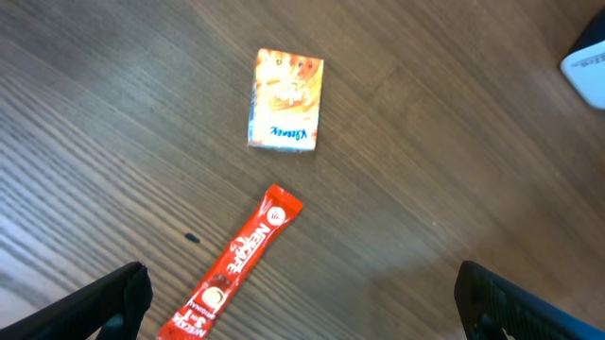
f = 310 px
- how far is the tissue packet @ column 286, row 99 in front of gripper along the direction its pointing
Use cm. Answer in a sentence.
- The fingertips would draw level with the tissue packet @ column 286, row 99 after a forward move of 16.8 centimeters.
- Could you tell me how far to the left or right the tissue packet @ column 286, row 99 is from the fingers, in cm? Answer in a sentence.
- Lining my fingers up with the tissue packet @ column 286, row 99 takes a sideways move of 1.2 centimeters left.
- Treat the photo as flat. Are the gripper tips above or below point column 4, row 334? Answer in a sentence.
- In the photo, the gripper tips are above point column 4, row 334.
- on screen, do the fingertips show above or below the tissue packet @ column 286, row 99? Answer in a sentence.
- The fingertips appear below the tissue packet @ column 286, row 99 in the photo.
